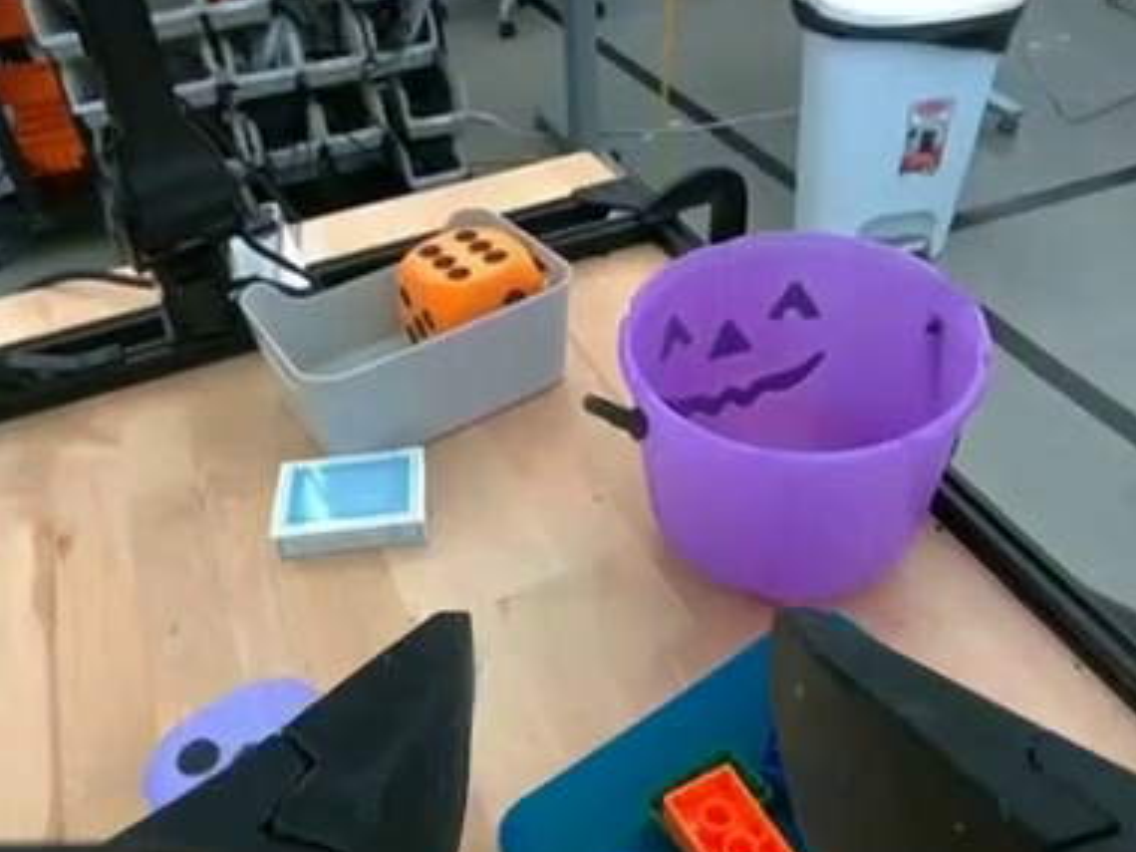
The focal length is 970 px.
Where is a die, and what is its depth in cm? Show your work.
Position in the image: (470, 270)
Opposite edges: (399, 301), (525, 247)
Span in pixels = sqrt((525 - 399)**2 + (301 - 247)**2) = 137 px
Physical span ~ 9.3 cm
Distance = focal length * physical span / span in pixels = 970 * 9.3 / 137 = 65.8 cm
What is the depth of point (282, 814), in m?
0.061
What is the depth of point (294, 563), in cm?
56.7
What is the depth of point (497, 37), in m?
3.585
